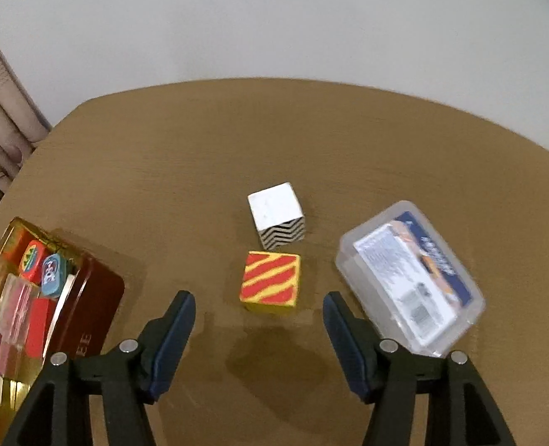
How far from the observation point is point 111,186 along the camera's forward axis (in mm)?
262

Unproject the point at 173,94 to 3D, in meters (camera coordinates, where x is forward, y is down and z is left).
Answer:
(0.380, -0.225, 0.174)

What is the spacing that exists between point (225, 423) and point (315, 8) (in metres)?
0.460

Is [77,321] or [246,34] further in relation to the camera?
[246,34]

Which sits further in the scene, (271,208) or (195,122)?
(195,122)

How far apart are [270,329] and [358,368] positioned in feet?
0.348

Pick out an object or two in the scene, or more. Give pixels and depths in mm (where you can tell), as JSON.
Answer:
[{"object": "clear lidded case", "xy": [409, 276]}, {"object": "tin", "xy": [96, 305], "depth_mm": 161}]

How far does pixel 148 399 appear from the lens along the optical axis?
0.203 ft

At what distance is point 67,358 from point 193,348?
0.389 ft

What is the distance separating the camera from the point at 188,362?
16.2 centimetres

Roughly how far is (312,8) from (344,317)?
374 millimetres

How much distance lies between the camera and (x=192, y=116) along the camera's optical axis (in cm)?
31.5

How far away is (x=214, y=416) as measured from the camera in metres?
0.136

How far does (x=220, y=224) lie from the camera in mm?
210

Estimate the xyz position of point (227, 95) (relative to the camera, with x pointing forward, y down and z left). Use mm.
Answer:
(330, -182, 65)

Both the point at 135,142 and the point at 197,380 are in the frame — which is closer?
the point at 197,380

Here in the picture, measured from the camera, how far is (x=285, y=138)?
0.262 m

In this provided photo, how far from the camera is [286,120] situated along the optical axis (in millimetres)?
279
